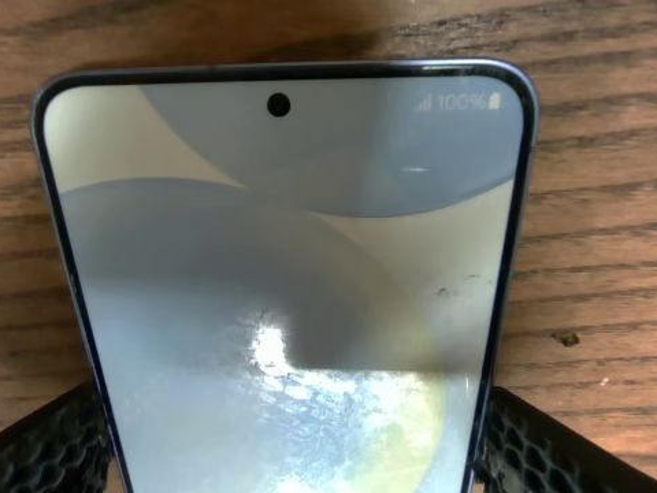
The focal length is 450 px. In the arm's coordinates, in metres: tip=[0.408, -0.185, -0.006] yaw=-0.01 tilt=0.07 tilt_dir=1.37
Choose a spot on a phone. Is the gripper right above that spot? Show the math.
Phone: pixel (286, 197)
Where the gripper would land: (296, 404)
Offset right in the image: about -0.002 m
Offset up in the image: about 0.047 m
Image right, in the arm's axes = (cos(yaw), sin(yaw)) = (cos(-0.01), sin(-0.01)) = (1.000, -0.010)
Image up, in the arm's axes = (-sin(yaw), cos(yaw)) = (0.010, 1.000)
Move = offset right * image right + offset up * image up = -0.002 * (1.000, -0.010) + 0.047 * (0.010, 1.000) = (-0.002, 0.047) m
New position = tip + move = (0.408, -0.185) + (-0.002, 0.047) = (0.406, -0.138) m
Length of the move = sqrt((-0.002)^2 + 0.047^2) = 0.047 m
Lined up (within 0.02 m)? 0.047 >= 0.02, so no
